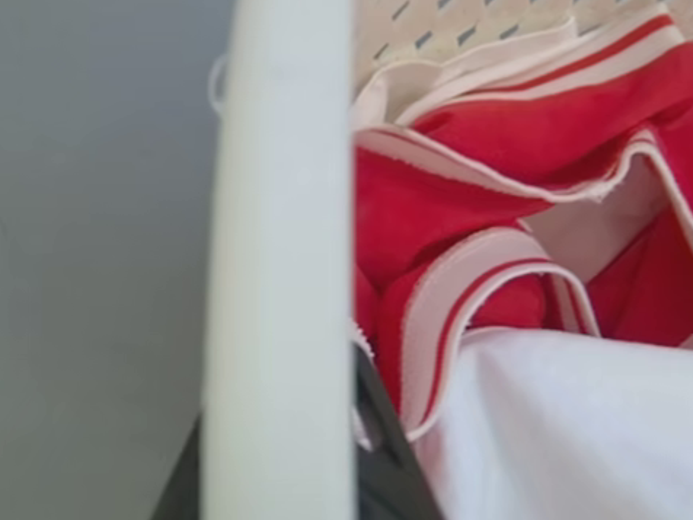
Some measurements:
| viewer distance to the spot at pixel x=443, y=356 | 0.15 meters |
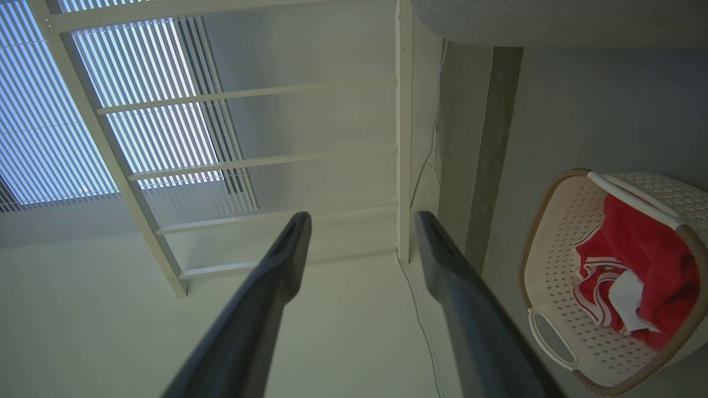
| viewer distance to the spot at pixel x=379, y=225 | 1.07 meters |
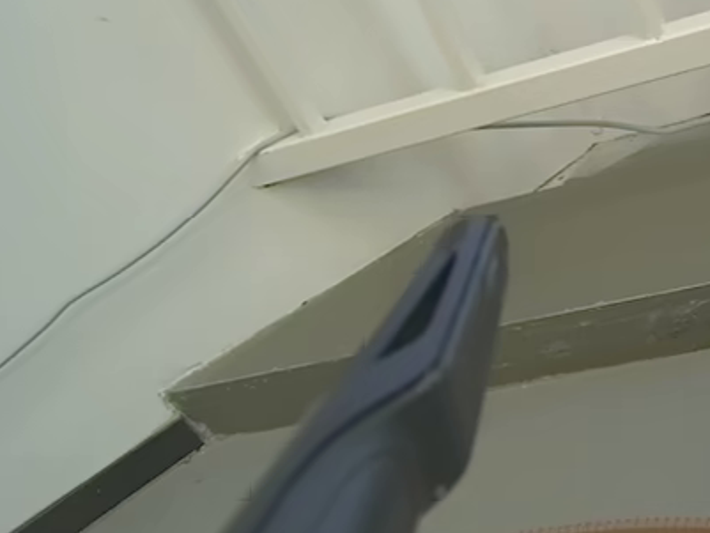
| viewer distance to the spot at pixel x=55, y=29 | 0.91 meters |
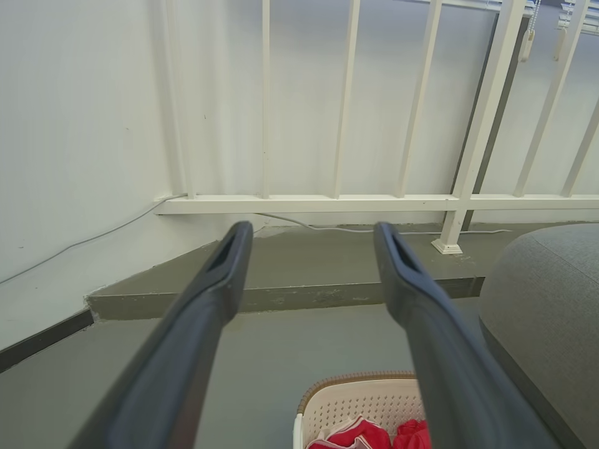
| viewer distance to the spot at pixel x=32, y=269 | 0.59 meters |
